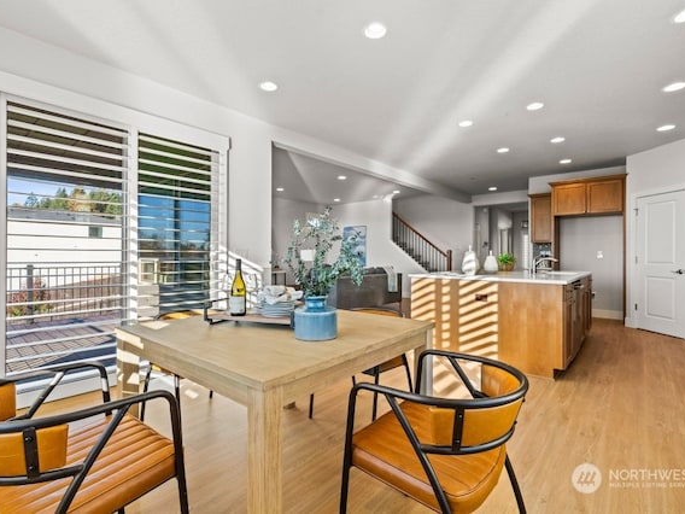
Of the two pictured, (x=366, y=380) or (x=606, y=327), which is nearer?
(x=366, y=380)

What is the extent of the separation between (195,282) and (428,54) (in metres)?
2.88

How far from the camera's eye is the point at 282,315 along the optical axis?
1.80 metres

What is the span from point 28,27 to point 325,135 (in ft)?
9.91

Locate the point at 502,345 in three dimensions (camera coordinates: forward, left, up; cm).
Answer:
(361, -157, -87)

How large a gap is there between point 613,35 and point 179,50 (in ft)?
10.3

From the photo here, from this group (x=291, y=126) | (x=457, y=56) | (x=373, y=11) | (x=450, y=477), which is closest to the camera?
(x=450, y=477)

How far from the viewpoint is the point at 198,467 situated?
1.90m

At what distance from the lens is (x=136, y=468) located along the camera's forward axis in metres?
1.12

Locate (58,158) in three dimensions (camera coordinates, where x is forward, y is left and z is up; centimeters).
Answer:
(273, 219, 76)

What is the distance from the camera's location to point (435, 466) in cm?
118

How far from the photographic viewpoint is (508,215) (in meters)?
11.2

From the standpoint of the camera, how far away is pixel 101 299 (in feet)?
9.57

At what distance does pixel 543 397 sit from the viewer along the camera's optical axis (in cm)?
290

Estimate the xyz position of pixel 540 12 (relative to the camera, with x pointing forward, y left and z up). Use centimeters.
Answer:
(233, -126, 155)

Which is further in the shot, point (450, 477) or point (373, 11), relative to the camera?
point (373, 11)

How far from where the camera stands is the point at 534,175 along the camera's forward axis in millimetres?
7158

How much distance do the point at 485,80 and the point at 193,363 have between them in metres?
3.27

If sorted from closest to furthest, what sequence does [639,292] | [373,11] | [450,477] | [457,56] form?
[450,477]
[373,11]
[457,56]
[639,292]

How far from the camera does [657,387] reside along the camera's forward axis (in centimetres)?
312

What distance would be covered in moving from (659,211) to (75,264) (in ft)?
23.5

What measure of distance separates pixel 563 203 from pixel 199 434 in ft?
21.9
